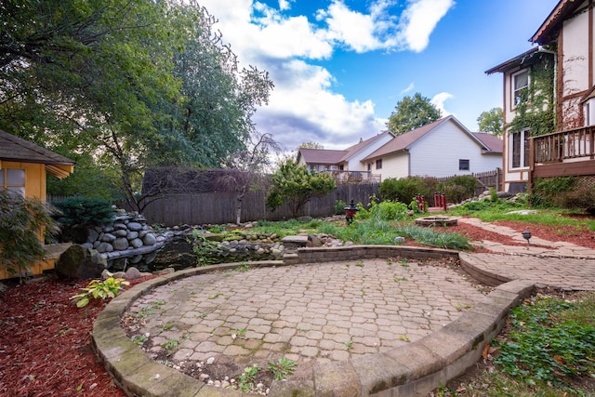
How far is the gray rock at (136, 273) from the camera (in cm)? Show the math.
Endpoints: (125, 278), (151, 273)
Real size ≈ 38.4 cm
Size in pixels = √((151 - 125)² + (278 - 273)²) = 26 px
Focal length ≈ 260 px
Distance = focal length × real size / size in pixels = 260 × 38.4 / 26 = 384.0 cm
